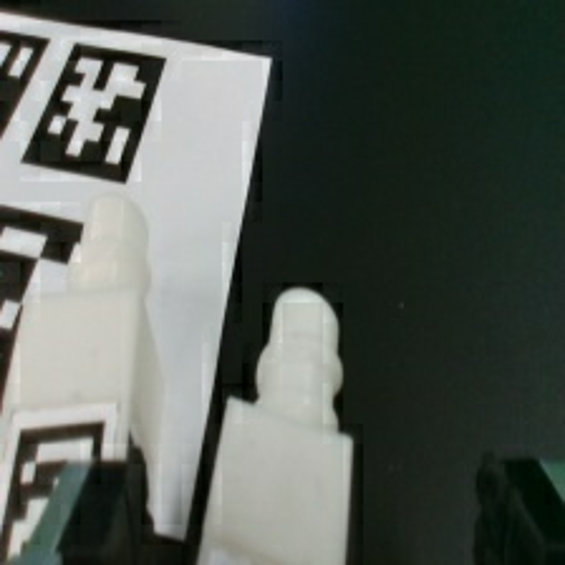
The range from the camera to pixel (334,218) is 16 cm.
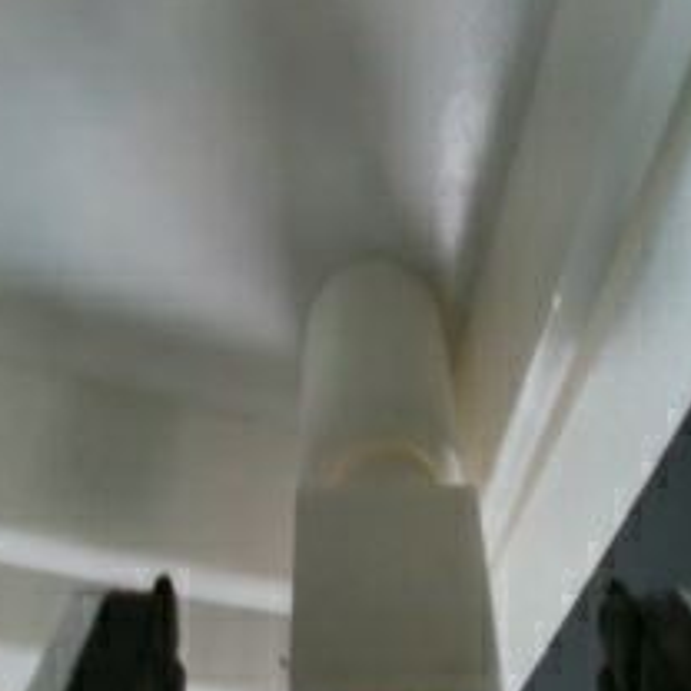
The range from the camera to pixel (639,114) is 7 cm.
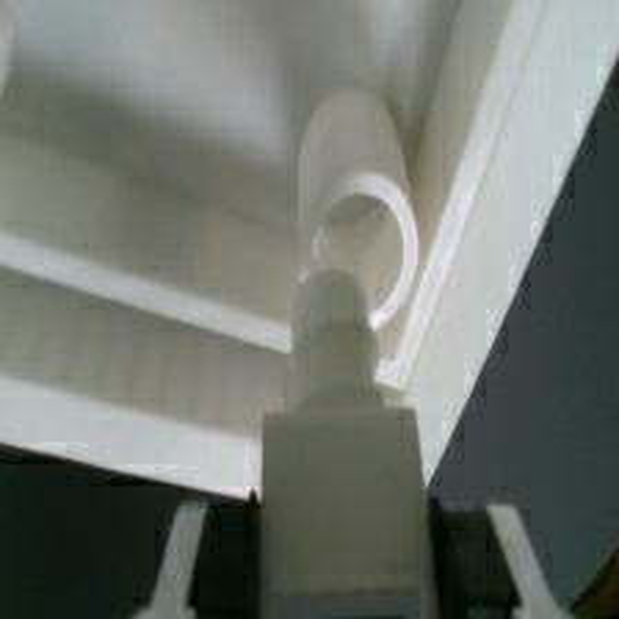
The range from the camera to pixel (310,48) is 12 cm.
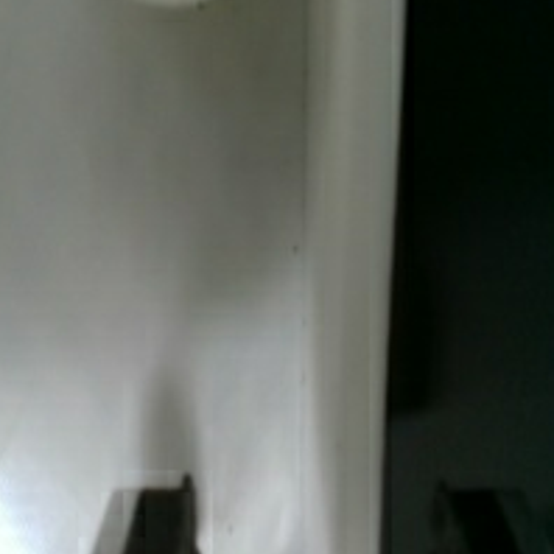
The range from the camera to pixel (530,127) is 9 cm.
